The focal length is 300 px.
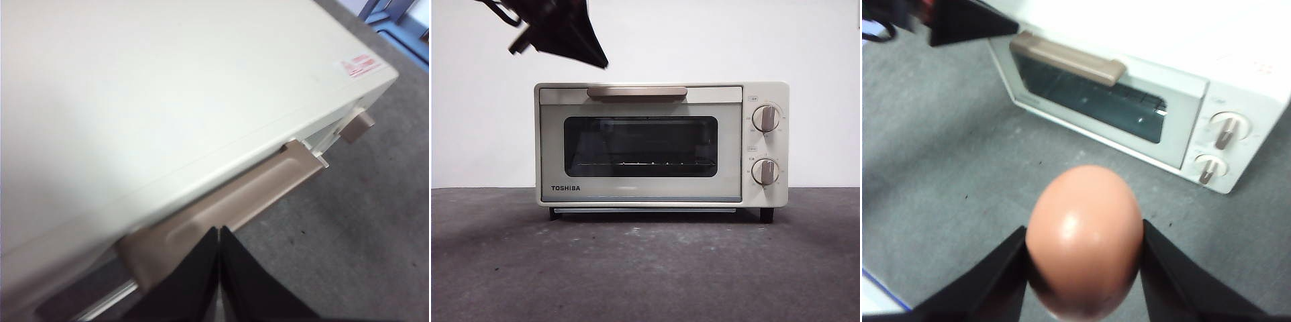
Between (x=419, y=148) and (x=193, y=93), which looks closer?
(x=193, y=93)

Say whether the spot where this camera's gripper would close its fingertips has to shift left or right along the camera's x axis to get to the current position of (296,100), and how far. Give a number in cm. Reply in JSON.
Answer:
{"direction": "right", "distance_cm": 5.3}

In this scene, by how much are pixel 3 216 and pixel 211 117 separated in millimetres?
113

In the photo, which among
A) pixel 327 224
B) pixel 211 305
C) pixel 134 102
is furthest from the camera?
pixel 327 224

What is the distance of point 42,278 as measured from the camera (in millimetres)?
119

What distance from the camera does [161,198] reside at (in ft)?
0.473

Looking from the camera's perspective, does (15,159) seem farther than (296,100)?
No

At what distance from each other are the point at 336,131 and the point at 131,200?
0.762 feet

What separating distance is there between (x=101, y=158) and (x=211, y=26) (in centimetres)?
14.5

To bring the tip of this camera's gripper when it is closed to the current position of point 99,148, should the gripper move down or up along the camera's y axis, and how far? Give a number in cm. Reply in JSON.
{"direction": "up", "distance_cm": 3.6}

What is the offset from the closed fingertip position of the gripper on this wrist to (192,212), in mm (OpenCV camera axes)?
(-15, -3, 35)

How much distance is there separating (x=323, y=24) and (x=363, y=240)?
0.287 m

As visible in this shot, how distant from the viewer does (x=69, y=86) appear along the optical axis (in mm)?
167

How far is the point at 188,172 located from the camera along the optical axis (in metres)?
0.156

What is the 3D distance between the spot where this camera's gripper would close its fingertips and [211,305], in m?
0.029

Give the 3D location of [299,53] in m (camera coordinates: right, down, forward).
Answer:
(0.065, -0.088, 0.249)

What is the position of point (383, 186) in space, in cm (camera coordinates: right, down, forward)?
(26.3, 4.0, 49.1)

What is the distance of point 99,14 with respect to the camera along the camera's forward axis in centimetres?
20.9

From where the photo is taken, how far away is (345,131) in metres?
0.303

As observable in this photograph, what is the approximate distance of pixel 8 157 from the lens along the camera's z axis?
5.35 inches

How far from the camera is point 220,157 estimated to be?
0.549 feet

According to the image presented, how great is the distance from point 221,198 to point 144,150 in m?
0.049

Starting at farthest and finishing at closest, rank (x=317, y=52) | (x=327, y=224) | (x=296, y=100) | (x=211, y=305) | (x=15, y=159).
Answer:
(x=327, y=224), (x=317, y=52), (x=296, y=100), (x=15, y=159), (x=211, y=305)

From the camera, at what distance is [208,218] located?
15.9 centimetres

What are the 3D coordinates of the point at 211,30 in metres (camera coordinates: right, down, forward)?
(-0.006, -0.100, 0.233)

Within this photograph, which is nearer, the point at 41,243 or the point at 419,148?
the point at 41,243

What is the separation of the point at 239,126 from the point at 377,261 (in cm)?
33.5
